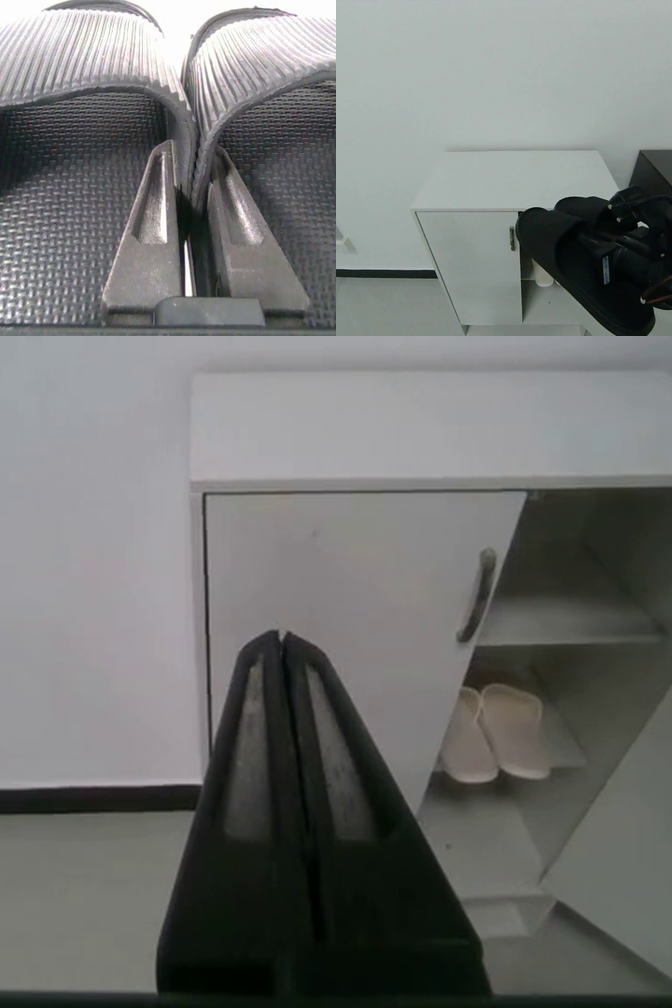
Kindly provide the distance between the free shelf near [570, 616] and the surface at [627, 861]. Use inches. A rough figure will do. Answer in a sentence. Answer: The actual distance between the free shelf near [570, 616] and the surface at [627, 861] is close to 11 inches.
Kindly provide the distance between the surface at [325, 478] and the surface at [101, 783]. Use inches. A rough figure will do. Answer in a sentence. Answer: The actual distance between the surface at [325, 478] and the surface at [101, 783] is close to 27 inches.
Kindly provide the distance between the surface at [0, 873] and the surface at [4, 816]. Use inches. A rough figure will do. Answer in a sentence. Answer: The actual distance between the surface at [0, 873] and the surface at [4, 816] is close to 4 inches.
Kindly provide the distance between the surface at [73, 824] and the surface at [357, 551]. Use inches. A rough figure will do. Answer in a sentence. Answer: The actual distance between the surface at [73, 824] and the surface at [357, 551] is close to 28 inches.
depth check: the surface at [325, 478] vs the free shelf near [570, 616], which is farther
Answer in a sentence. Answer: Looking at the surface at [325, 478] and the free shelf near [570, 616], the one further back is the free shelf near [570, 616].
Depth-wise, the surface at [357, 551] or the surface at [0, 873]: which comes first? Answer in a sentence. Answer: Between the surface at [0, 873] and the surface at [357, 551], the nearer to the camera turns out to be the surface at [357, 551].
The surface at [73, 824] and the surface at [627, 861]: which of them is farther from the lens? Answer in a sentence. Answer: Between the surface at [73, 824] and the surface at [627, 861], the one lying at greater depth is the surface at [73, 824].
